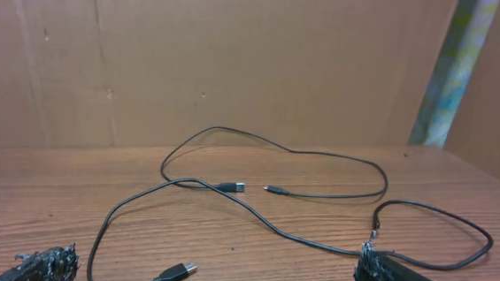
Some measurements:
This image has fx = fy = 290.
Work out how far the plug @ 180,269 is from the camera's viewpoint. In mm, please. Tell me briefly. Answer: Around 311mm.
In the wrist cam, what up/down offset separates the end effector's pointing axis from the plug @ 180,269, in mm? Tell me briefly. Answer: Moving 169mm down aligns it.
